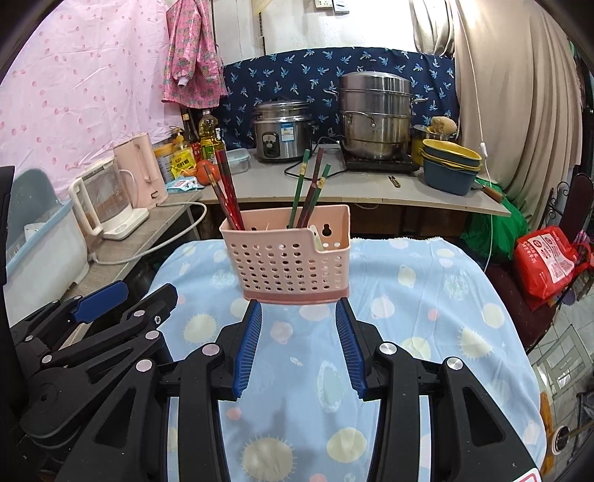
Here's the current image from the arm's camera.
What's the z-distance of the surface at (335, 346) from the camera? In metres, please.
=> 0.309 metres
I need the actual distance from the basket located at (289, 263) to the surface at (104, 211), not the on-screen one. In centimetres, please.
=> 56.7 centimetres
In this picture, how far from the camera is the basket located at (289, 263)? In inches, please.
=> 13.2 inches
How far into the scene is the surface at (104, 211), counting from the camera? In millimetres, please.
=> 472 millimetres
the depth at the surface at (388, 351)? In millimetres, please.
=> 73 millimetres
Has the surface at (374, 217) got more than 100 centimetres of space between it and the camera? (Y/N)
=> N
